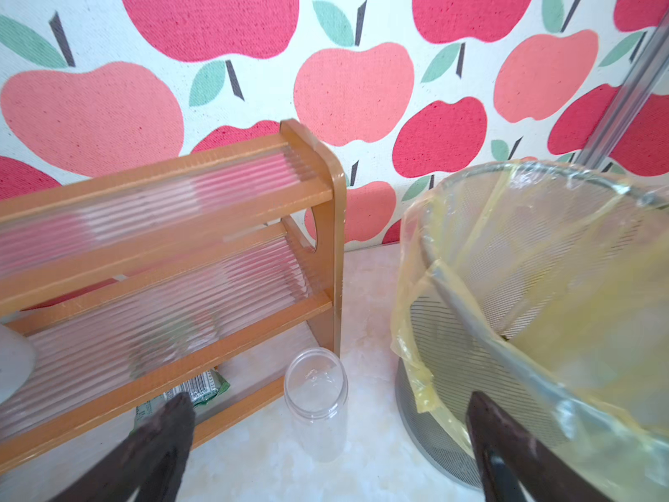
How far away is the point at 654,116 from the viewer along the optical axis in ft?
1.691

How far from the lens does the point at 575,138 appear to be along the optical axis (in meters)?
0.587

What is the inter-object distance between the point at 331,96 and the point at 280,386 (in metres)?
0.389

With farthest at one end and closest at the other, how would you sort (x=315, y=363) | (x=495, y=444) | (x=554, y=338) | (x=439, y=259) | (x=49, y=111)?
(x=49, y=111)
(x=554, y=338)
(x=315, y=363)
(x=439, y=259)
(x=495, y=444)

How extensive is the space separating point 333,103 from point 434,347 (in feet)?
1.154

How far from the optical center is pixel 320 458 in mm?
329

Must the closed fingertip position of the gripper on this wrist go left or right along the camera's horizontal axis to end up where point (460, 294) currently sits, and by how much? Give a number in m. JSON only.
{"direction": "right", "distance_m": 0.076}

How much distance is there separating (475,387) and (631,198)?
0.224m

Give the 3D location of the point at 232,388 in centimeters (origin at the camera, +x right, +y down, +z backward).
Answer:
(-14.2, 17.8, -39.1)

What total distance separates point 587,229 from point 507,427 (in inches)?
11.26

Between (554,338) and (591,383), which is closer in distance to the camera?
(591,383)

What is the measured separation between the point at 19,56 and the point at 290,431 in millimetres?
503

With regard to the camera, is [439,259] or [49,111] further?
[49,111]

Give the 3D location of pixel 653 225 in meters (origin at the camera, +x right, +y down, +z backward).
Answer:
(0.264, -0.020, -0.235)

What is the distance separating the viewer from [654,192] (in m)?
0.241

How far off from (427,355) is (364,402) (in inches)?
8.34

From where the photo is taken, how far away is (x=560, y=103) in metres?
0.522

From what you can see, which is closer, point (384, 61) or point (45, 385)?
point (45, 385)

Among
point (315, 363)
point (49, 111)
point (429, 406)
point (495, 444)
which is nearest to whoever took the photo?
point (495, 444)

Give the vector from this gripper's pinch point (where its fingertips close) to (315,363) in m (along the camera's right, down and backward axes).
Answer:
(-0.016, 0.043, -0.149)

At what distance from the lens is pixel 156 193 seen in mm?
205

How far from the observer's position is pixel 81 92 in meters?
0.324

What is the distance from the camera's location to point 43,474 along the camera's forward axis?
325 mm

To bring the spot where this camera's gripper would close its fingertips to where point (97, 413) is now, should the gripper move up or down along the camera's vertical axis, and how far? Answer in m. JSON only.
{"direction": "down", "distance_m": 0.075}

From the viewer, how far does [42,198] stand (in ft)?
0.647

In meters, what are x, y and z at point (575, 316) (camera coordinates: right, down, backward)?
(0.240, 0.061, -0.284)

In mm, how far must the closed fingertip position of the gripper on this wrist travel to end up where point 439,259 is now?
125
